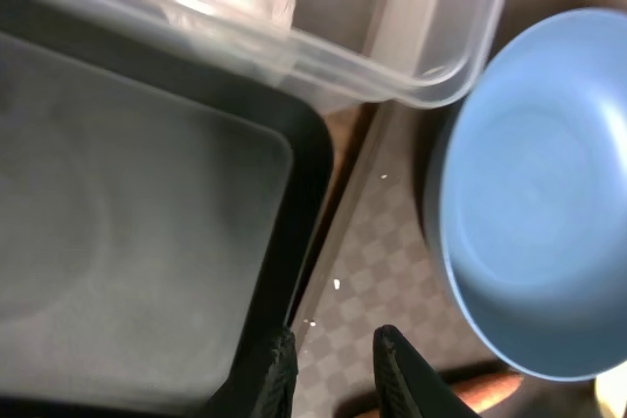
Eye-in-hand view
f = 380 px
Which way to the black tray at pixel (143, 164) from the tool tip, left or right? left
How far should the end effector advance along its axis to be level with the black tray at pixel (143, 164)? 10.1 centimetres
Need the vertical delta between the gripper's pointing axis and the black tray at pixel (143, 164) in tool coordinates. up 1.3 centimetres
